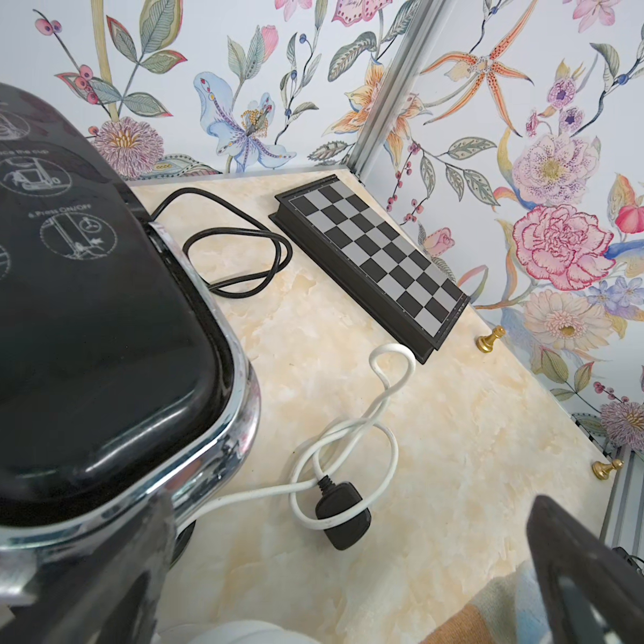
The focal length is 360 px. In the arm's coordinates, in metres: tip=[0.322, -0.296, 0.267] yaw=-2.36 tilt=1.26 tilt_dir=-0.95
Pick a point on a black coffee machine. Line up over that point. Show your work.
Black coffee machine: pixel (52, 385)
Going straight down, the gripper lands at: (203, 617)
Gap right in the image ≈ -0.084 m
Gap up in the image ≈ 0.029 m
Image right, in the arm's axes = (cos(yaw), sin(yaw)) = (cos(-2.36), sin(-2.36)) = (-0.710, -0.704)
Image up, in the arm's axes = (-sin(yaw), cos(yaw)) = (0.704, -0.710)
Move = gap right · image right + gap up · image up = -0.084 · (-0.710, -0.704) + 0.029 · (0.704, -0.710) = (0.080, 0.039) m
New position = tip + move = (0.322, -0.296) + (0.080, 0.039) = (0.402, -0.257) m
Length of the move = √(0.080² + 0.039²) = 0.089 m
Lined up before the move (within 0.02 m)? 0.089 ≥ 0.02, so no
